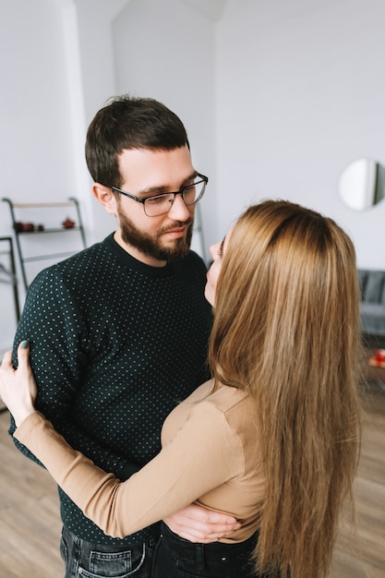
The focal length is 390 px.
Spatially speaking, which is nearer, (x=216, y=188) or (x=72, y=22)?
(x=72, y=22)

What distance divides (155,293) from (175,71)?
4656mm

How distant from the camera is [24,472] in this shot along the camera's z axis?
2352 millimetres

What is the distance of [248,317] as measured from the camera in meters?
0.75

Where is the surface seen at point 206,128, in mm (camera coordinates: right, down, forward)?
(190, -2200, 5375)

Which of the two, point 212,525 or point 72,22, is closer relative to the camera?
point 212,525

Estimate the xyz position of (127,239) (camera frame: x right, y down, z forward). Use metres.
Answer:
(-0.16, -0.12, 0.99)

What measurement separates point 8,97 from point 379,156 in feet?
12.3

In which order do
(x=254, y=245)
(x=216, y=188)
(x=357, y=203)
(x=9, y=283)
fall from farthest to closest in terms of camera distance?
(x=216, y=188)
(x=357, y=203)
(x=9, y=283)
(x=254, y=245)

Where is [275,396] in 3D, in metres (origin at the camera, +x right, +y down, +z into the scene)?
(0.15, 0.20, 0.72)

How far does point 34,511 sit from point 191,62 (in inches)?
200

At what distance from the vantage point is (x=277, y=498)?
75 cm

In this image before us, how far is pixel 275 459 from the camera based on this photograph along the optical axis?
72 centimetres

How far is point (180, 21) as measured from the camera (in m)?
4.78

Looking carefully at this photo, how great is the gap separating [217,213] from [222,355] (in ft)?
16.9

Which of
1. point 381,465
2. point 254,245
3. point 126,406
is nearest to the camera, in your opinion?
point 254,245

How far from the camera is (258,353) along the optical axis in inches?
30.2

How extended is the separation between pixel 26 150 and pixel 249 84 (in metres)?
3.09

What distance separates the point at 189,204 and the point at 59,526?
1.82 metres

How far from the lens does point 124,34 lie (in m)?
4.15

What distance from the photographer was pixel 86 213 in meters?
3.96

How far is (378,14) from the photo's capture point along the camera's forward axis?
4078 mm

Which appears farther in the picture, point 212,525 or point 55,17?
point 55,17
